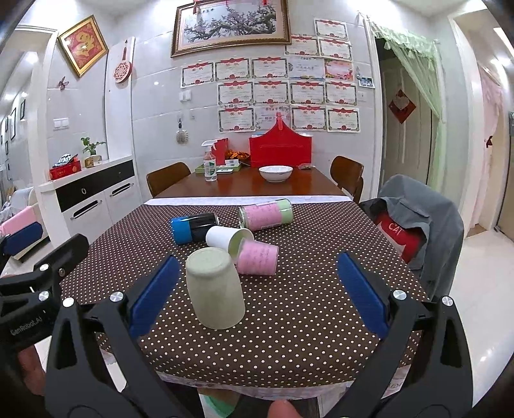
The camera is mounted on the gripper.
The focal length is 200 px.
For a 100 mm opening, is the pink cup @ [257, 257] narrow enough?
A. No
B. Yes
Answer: B
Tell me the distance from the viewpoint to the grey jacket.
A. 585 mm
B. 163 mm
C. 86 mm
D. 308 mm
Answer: A
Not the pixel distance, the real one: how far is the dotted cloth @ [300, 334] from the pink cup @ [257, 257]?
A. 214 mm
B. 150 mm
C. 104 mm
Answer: B
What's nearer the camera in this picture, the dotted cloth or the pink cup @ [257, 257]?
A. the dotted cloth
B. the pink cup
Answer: A
